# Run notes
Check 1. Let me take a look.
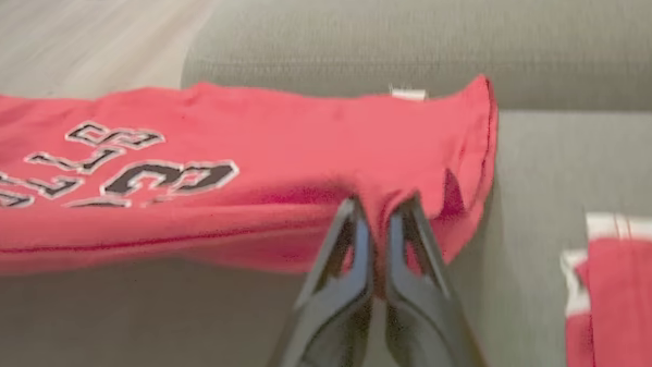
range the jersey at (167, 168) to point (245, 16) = 330 mm
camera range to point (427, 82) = 462 mm
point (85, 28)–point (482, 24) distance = 1413 mm
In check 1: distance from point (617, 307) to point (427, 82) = 301 mm
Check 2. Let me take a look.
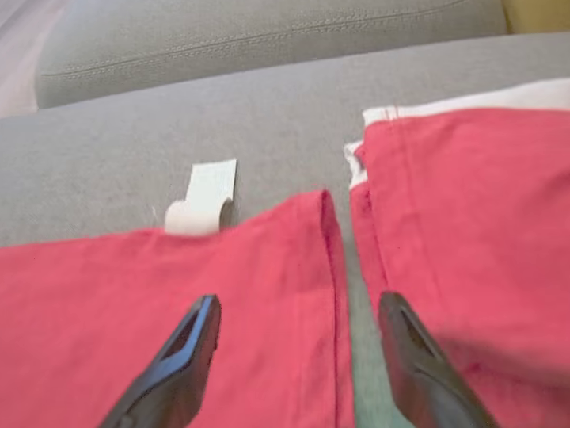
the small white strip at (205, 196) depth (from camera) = 202 mm
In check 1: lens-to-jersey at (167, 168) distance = 274 mm
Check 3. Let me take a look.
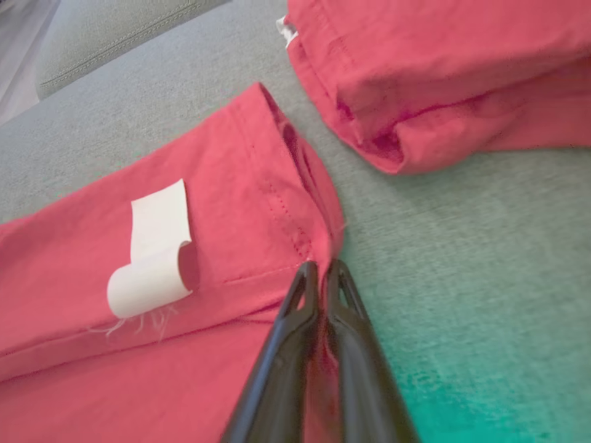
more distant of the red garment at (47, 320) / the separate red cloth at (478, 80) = the red garment
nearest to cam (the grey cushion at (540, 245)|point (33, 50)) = the grey cushion at (540, 245)
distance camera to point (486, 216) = 100 mm
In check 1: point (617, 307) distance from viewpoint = 194 mm
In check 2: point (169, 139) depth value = 248 mm
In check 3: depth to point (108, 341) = 119 mm
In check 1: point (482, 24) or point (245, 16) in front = point (482, 24)
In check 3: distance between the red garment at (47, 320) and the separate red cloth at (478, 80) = 186 mm
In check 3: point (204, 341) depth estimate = 111 mm
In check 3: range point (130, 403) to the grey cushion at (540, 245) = 152 mm
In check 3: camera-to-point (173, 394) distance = 104 mm
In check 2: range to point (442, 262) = 141 mm
